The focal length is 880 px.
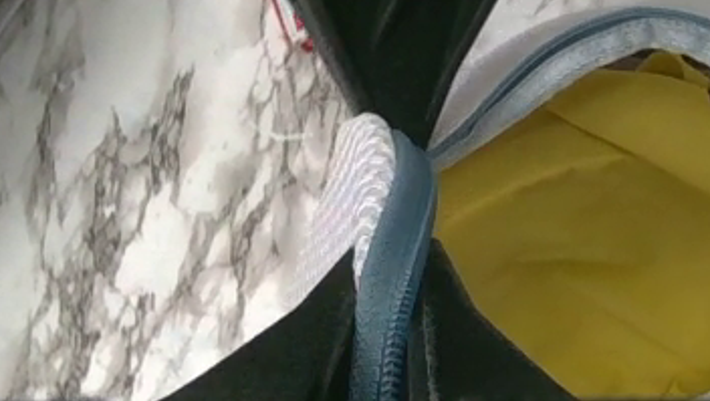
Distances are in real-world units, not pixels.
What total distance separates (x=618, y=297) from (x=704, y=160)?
55 mm

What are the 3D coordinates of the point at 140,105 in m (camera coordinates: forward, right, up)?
(0.496, -0.118, 0.053)

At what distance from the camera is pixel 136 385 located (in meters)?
0.475

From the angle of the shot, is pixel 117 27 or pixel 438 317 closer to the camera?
pixel 438 317

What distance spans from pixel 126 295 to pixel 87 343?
36 millimetres

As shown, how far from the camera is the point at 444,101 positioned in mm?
225

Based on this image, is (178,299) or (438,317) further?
(178,299)

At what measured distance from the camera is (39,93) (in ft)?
1.752

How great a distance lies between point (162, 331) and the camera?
0.471 meters

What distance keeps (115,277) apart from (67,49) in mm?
142

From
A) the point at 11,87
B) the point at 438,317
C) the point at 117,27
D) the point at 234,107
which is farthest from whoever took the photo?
the point at 11,87

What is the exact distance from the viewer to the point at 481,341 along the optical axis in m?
0.097

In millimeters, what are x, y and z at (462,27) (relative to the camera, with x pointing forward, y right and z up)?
(212, 27, 43)

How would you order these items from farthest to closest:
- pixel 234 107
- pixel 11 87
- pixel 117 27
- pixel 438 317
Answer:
pixel 11 87
pixel 117 27
pixel 234 107
pixel 438 317

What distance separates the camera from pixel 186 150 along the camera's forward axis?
18.73 inches

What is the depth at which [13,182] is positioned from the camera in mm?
537

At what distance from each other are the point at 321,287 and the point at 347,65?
101 mm

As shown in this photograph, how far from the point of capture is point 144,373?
1.554ft

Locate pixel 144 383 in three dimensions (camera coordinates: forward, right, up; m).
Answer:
(0.473, -0.108, -0.095)

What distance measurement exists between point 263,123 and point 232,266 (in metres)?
0.074

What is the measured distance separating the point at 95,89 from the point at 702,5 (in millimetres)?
336

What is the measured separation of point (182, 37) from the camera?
1.594 ft
